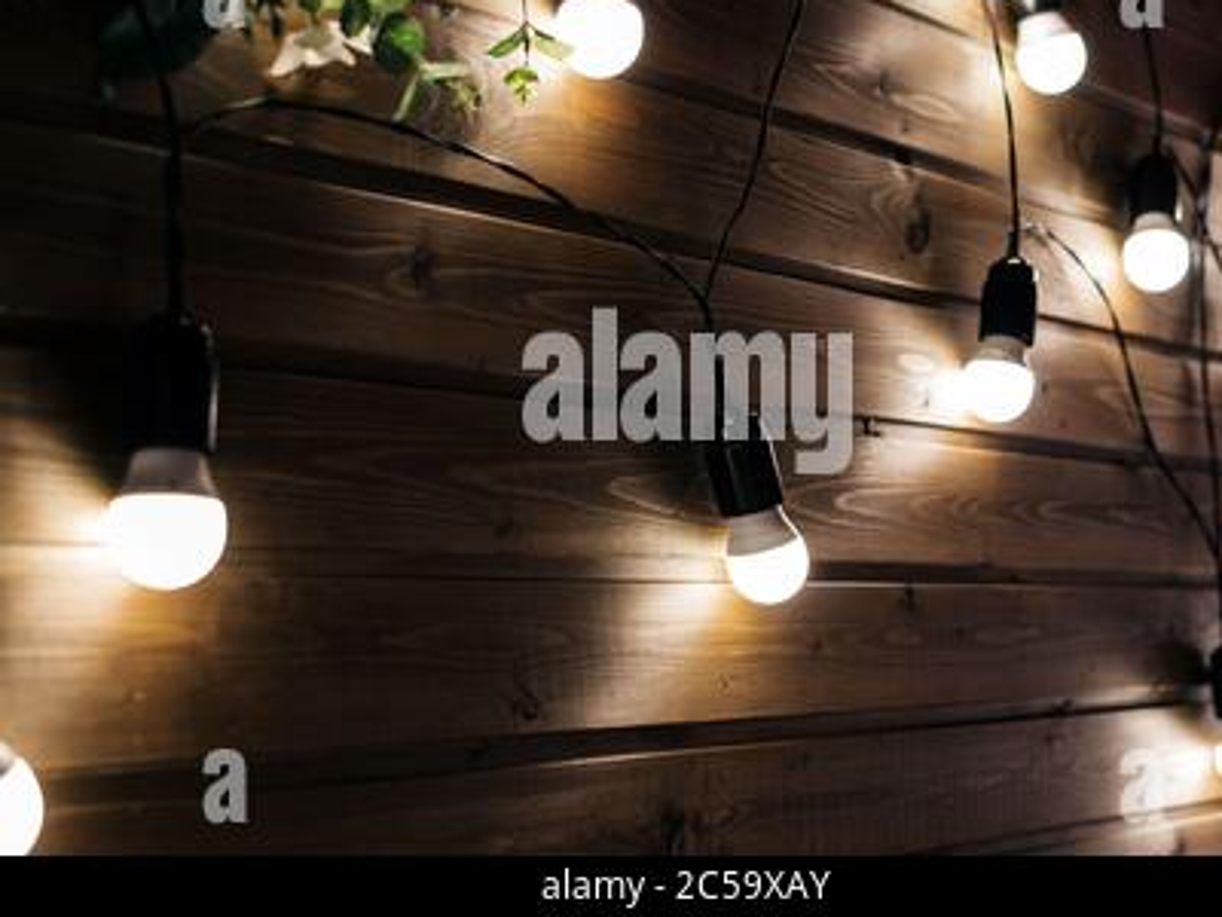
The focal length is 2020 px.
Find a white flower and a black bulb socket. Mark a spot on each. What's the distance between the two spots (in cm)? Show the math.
White flower: pixel (319, 50), depth: about 86.6 cm
Black bulb socket: pixel (172, 386), depth: about 76.8 cm
Gap across the image: about 15.1 cm
Depth gap = 86.6 - 76.8 = 9.8 cm
Total distance = sqrt(gap across the image^2 + depth gap^2) = sqrt(15.1^2 + 9.8^2) = 18.0 cm
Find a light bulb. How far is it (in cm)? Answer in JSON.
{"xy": [166, 521], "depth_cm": 76.4}
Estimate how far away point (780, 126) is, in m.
1.051
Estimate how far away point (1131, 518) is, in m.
1.205
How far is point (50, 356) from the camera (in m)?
0.807
